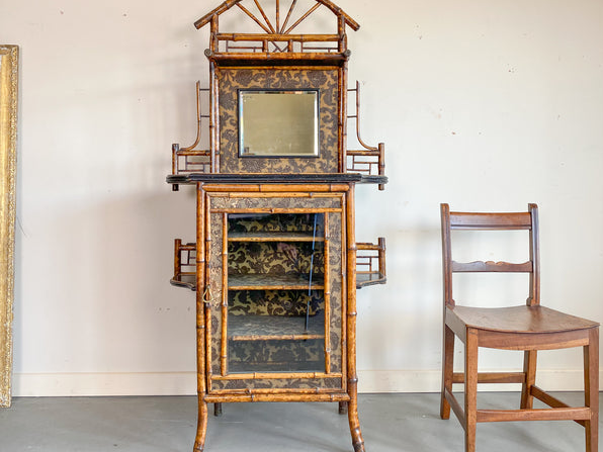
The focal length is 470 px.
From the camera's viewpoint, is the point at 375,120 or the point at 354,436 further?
the point at 375,120

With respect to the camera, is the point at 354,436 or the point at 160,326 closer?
the point at 354,436

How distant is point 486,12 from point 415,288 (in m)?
1.44

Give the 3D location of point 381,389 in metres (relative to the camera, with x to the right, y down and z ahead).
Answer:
(0.41, 0.83, 2.41)

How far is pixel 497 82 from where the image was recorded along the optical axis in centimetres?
236

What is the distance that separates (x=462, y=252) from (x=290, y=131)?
42.5 inches

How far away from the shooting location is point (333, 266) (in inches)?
71.3

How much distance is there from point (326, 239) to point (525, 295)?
1.25m

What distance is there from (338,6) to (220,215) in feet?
4.09

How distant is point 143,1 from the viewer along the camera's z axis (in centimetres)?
232

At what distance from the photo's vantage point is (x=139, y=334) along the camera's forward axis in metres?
2.40

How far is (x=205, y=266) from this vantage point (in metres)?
1.80

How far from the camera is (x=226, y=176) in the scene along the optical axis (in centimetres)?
174

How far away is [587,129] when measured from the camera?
238 cm

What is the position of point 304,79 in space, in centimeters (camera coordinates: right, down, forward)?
(1, -65, 208)

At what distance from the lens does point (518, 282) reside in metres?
2.41

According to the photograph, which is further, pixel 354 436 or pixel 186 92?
pixel 186 92

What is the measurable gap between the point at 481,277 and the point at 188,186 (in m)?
1.55

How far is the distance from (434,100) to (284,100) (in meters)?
0.80

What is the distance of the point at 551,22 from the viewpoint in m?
2.35

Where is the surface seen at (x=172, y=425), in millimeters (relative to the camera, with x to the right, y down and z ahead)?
(-567, 876, 2095)
